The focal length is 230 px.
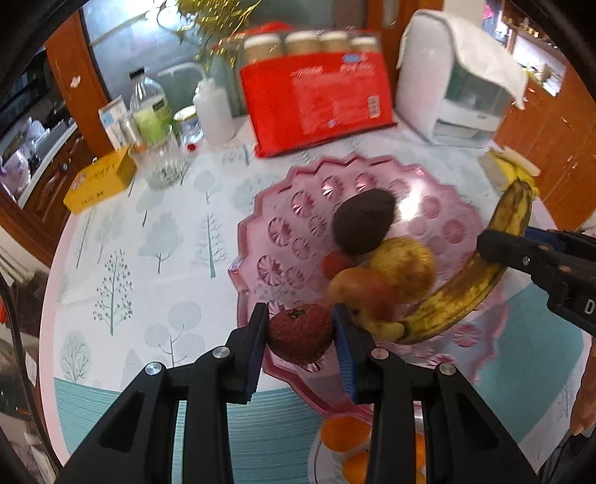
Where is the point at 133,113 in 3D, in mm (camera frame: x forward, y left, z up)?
(290, 309, 263)

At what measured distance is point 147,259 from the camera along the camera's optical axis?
26.4cm

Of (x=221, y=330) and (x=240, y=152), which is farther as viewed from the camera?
(x=240, y=152)

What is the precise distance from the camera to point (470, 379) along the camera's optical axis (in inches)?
4.84

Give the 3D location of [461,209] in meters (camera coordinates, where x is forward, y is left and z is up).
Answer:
(0.217, -0.196, 0.051)

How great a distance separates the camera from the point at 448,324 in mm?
119

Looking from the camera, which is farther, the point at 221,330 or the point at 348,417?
the point at 221,330

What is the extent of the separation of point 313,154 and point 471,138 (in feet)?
1.322

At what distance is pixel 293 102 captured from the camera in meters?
0.283

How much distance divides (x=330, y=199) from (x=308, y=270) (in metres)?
0.086

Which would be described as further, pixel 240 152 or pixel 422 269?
pixel 240 152

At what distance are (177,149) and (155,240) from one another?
158mm

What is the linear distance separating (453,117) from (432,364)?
41.6 cm

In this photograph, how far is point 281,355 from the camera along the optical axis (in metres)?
0.100

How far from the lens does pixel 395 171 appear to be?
24.9 cm

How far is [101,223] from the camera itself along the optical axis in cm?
30.3

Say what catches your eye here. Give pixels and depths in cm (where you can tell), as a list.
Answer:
- rough dark-red round fruit (301, 337): 9.5 cm
- yellow box (101, 179)
- dark avocado (363, 220): 20.1 cm
- banana (458, 298): 11.5 cm
- cloth-covered white appliance (458, 86)
- red-yellow apple (358, 290): 17.0 cm

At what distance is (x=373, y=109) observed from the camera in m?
0.338
